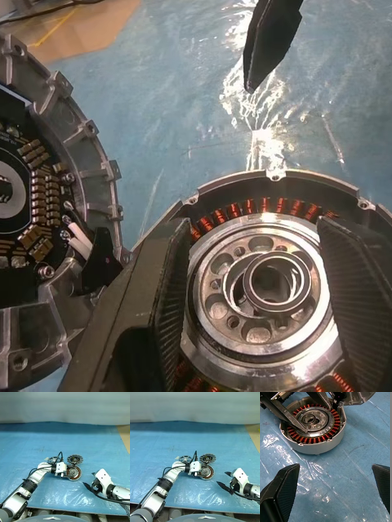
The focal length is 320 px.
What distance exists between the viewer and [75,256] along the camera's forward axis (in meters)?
0.098

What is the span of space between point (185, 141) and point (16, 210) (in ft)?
0.483

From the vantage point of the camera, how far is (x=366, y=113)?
0.185m

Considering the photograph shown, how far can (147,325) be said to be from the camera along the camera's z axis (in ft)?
0.201

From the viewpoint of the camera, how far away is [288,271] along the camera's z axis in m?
0.100

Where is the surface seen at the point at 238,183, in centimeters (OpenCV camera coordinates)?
(1.7, -0.5, 12.8)

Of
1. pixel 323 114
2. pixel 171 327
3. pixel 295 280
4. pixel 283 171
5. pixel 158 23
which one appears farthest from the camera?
pixel 158 23

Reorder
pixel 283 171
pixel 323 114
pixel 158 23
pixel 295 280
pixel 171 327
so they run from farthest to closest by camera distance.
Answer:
pixel 158 23 > pixel 323 114 > pixel 283 171 > pixel 295 280 > pixel 171 327

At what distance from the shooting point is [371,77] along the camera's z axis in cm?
21.1

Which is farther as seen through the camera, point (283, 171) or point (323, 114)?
point (323, 114)

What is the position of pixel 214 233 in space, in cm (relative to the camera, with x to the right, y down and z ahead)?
(0.7, 1.4, 11.9)

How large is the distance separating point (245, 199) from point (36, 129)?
0.077 meters

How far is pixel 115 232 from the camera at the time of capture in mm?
115

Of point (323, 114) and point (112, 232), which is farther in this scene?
point (323, 114)

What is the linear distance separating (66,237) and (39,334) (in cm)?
2.9

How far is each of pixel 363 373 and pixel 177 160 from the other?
0.165 meters

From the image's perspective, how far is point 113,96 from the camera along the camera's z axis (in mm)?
322

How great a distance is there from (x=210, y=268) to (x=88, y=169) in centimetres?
5.5

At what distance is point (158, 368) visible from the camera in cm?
6.5

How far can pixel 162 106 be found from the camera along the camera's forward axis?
27.5 centimetres

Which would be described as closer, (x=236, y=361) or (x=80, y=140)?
(x=236, y=361)

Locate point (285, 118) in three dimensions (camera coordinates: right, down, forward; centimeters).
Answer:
(5.9, -5.1, 20.8)

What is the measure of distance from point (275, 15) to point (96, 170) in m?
0.108
